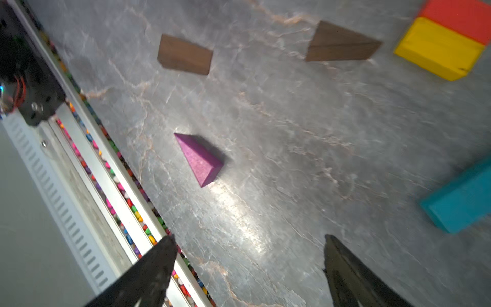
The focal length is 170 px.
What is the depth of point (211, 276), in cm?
20.9
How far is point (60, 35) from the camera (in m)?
0.253
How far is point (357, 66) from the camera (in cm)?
18.2
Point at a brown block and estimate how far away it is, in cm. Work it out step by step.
Pixel: (181, 55)
Opposite edges: (159, 49), (211, 60)
Size in pixels = √((211 − 159)² + (60 − 49)²) = 53 px
True size ≈ 6.0 cm
Depth = focal length × true size / size in pixels = 170 × 6.0 / 53 = 19.2 cm
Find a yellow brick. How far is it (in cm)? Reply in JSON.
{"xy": [444, 51], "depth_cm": 15.5}
